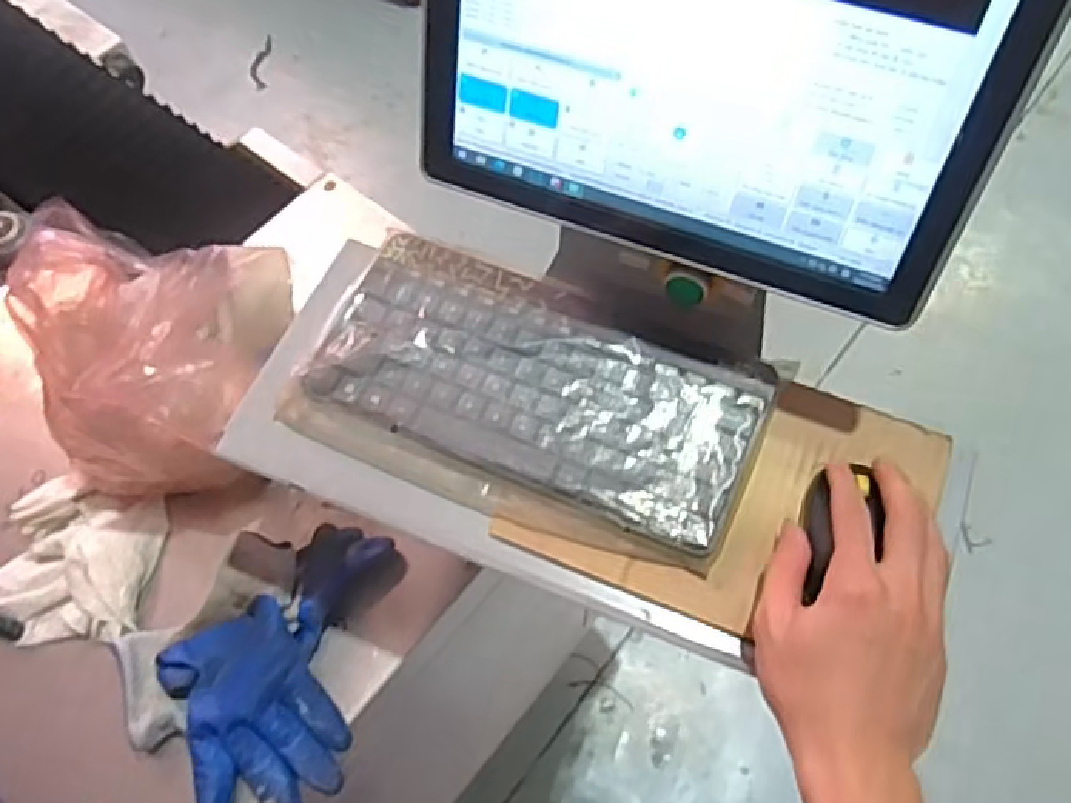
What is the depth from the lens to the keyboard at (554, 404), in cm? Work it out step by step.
Edges: (329, 327), (743, 490)
Real size across the line of sight ~ 28.9 cm
Apparent size = sqrt((743 - 329)**2 + (490 - 327)**2) = 445 px
Focal length ~ 920 px
Depth = focal length * real size / apparent size = 920 * 28.9 / 445 = 59.7 cm
